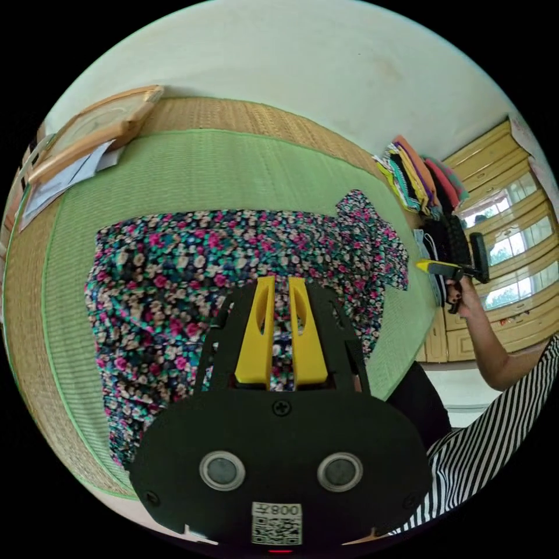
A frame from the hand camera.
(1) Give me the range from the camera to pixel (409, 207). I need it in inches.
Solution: Pixel (409, 207) sits about 25.3 inches away.
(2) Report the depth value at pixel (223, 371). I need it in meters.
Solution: It's about 0.063 meters away.
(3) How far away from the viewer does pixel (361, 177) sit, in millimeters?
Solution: The camera is 505 millimeters from pixel (361, 177).
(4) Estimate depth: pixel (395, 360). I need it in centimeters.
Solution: About 31.8 centimeters from the camera.
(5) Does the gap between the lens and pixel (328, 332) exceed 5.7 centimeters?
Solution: yep
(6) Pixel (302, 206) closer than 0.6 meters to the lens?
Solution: yep
